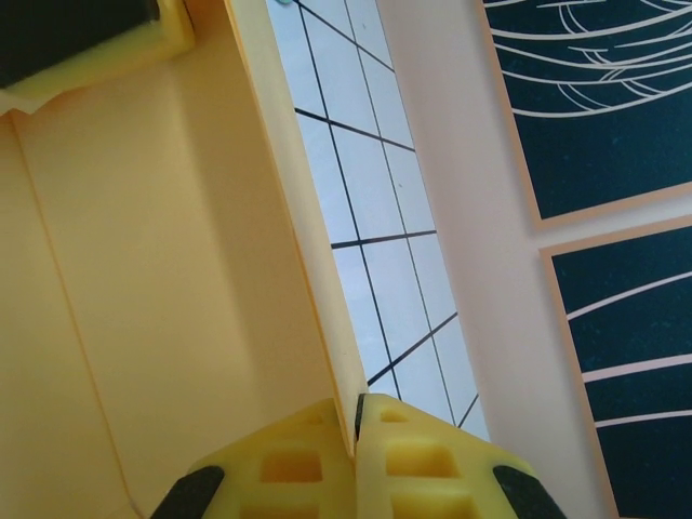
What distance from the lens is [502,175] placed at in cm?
50.4

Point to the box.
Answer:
[292,216]

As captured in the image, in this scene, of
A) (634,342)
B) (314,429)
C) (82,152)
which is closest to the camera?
(314,429)

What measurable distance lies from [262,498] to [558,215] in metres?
0.500

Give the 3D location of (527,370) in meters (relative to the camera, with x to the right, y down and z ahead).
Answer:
(0.218, 0.128, 0.511)

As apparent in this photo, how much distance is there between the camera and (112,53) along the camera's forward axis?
69mm

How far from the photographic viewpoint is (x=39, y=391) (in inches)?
4.59

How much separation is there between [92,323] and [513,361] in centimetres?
49.5

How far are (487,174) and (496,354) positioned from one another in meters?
0.219

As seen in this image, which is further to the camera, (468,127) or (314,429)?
(468,127)

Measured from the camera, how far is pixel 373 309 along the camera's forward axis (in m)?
0.332

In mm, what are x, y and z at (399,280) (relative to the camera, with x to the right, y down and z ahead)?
(49, 15, 387)

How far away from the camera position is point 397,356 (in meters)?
0.348

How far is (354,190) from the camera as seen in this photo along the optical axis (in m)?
0.349

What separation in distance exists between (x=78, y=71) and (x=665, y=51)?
53.5 centimetres

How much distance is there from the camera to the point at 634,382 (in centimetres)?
46.2

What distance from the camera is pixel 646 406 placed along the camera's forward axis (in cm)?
45.9

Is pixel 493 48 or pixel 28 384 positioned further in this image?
pixel 493 48
